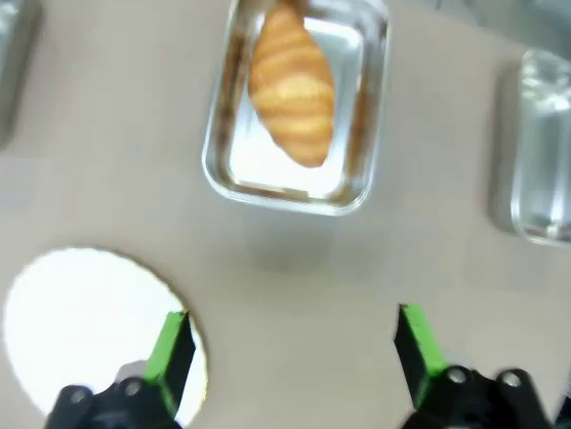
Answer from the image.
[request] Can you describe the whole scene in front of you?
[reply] I'm looking down at a light beige surface with a metal tray holding a croissant, and parts of other metal containers near the edges. A round white plate is at the lower left. My two black gripper fingers with green pads are visible at the bottom.
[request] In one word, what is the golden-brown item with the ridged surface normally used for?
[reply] Eating
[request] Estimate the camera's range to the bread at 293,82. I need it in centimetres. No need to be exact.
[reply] ~27 centimeters
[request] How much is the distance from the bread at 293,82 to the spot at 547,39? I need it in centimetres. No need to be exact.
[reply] ~153 centimeters
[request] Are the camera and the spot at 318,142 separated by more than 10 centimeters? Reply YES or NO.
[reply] YES
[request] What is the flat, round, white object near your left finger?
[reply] It looks like a white plate.
